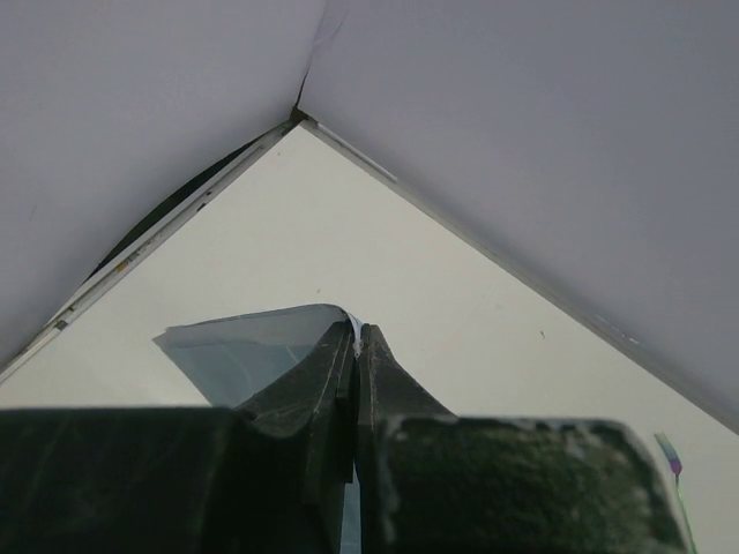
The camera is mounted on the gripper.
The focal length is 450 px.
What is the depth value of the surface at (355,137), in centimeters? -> 76.2 cm
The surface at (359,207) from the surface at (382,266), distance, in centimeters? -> 10.8 cm
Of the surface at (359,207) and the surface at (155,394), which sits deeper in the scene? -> The surface at (359,207)
